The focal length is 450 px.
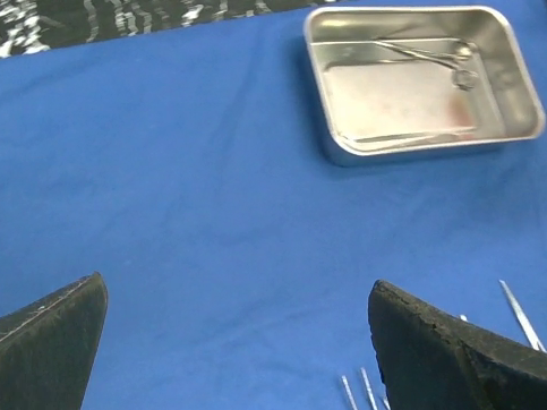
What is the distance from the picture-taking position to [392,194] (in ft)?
1.482

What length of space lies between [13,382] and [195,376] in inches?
11.08

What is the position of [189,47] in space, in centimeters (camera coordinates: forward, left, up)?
(44.6, 8.4, 15.7)

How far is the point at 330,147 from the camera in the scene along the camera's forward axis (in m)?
0.425

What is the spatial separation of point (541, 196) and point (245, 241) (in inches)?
13.10

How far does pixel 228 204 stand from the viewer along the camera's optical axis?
403 mm

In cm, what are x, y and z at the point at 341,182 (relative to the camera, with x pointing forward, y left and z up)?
(44.1, -6.5, 2.1)

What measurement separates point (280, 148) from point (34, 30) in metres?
0.260

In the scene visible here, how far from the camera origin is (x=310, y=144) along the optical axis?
44.5 centimetres

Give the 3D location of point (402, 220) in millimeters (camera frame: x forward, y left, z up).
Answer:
(445, -126, -16)

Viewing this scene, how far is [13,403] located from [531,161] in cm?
55.0

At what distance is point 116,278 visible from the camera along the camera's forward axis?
1.165ft

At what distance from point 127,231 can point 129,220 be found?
1.0 centimetres

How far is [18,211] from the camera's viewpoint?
351 mm

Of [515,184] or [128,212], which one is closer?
[128,212]

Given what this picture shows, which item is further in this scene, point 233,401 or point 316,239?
point 316,239

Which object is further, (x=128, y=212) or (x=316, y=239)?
(x=316, y=239)

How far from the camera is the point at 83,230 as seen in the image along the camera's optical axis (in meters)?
0.360

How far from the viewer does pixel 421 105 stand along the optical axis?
0.499 metres

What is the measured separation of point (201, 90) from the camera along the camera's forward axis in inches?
17.07

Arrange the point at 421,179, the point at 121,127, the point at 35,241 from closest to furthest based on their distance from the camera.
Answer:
the point at 35,241 < the point at 121,127 < the point at 421,179

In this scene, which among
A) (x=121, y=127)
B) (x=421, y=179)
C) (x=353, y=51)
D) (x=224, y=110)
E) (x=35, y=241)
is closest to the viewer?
(x=35, y=241)

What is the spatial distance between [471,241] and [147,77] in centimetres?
35.8
